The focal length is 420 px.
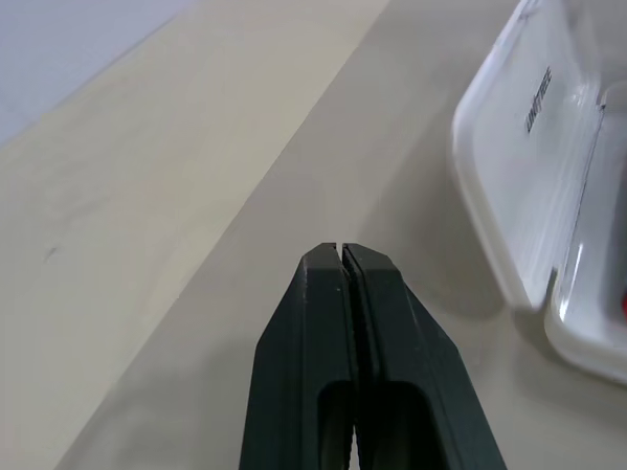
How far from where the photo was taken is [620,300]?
0.16 meters

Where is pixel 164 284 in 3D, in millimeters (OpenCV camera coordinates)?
(-89, 29, 244)

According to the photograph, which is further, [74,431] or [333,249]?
[74,431]

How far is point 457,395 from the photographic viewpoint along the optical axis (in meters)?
0.06

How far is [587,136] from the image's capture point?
0.21 m

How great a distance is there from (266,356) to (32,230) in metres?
0.34

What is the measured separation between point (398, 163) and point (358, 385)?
219 mm

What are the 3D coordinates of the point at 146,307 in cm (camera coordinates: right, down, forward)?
(-9.6, 4.1, 23.4)

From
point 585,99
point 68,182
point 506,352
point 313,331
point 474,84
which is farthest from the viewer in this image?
point 68,182

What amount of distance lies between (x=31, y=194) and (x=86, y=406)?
0.26m

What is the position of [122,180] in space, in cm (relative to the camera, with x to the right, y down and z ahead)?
(-16.0, -4.6, 34.3)

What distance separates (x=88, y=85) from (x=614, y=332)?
1.976 feet

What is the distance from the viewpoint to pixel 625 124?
0.716 ft

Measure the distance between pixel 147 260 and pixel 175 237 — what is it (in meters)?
0.02

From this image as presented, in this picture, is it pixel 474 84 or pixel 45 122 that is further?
pixel 45 122

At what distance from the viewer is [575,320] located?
0.16m

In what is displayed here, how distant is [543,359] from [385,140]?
6.87 inches

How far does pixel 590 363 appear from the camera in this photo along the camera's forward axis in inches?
5.94

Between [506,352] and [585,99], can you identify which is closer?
[506,352]

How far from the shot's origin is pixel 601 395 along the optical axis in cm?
14.6

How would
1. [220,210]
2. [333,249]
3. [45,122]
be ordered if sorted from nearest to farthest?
[333,249] → [220,210] → [45,122]

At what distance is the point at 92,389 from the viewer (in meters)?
0.20

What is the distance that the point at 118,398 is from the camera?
0.635 feet
